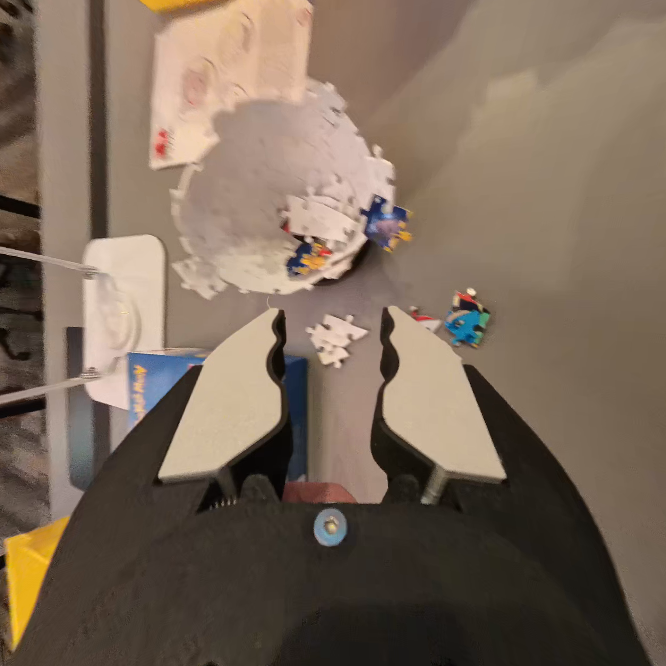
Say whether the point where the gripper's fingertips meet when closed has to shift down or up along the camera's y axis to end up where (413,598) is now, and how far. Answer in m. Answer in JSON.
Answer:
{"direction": "down", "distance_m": 0.050}

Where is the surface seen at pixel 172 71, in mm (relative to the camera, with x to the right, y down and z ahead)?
(-182, -297, 317)

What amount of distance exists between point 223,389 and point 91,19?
606 mm

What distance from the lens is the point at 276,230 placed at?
24.7 cm

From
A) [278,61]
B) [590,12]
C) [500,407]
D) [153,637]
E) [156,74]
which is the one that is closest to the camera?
[153,637]

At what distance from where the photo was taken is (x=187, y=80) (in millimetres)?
308

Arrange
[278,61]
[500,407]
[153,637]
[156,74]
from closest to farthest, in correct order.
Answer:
[153,637], [500,407], [278,61], [156,74]

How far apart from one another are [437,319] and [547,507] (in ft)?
0.55

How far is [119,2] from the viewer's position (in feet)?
1.15

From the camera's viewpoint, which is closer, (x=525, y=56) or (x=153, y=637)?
(x=153, y=637)

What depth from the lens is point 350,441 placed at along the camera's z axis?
0.810 feet

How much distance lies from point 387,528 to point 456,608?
0.01 meters

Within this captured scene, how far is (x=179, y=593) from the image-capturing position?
0.04 m

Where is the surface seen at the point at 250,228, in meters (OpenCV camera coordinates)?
(-0.070, -0.090, 0.239)

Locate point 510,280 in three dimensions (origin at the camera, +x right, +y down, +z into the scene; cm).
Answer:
(12.3, -3.6, 19.3)

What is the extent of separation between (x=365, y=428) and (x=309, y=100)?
0.24 metres

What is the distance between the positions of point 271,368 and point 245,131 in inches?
7.32

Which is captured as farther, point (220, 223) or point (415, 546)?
point (220, 223)

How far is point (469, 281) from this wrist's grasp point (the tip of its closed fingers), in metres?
0.12

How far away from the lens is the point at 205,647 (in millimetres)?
37

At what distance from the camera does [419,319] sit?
0.22 metres

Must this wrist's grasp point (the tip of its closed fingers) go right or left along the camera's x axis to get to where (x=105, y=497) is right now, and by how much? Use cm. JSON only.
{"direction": "left", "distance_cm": 4.7}

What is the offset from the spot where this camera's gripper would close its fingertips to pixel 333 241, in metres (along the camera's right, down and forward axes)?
(0.000, -0.062, 0.078)

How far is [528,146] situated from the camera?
0.19m

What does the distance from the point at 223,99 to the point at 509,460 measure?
384mm

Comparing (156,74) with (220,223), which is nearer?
(220,223)

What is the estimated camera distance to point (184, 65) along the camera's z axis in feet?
1.01
